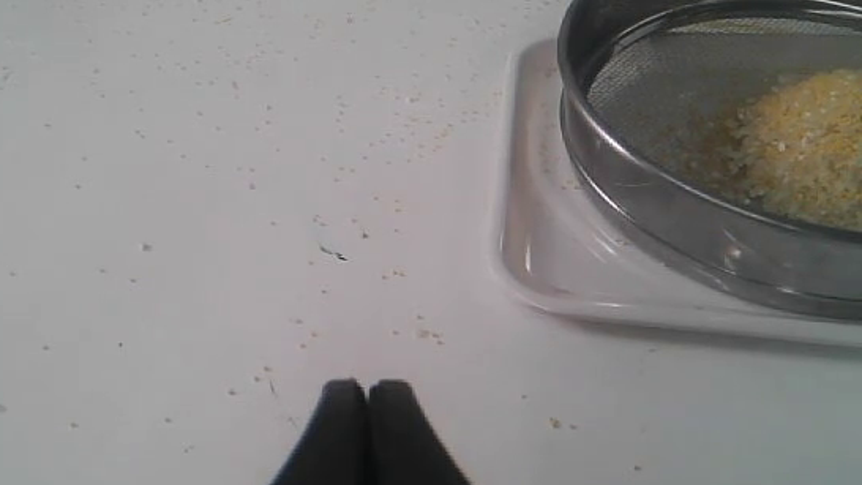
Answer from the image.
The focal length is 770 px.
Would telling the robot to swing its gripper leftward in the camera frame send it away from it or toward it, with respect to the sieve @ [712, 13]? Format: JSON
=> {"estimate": "away from it"}
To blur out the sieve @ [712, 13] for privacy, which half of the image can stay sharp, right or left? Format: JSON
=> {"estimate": "left"}
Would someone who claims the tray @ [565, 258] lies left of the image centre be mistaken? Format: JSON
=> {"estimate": "yes"}
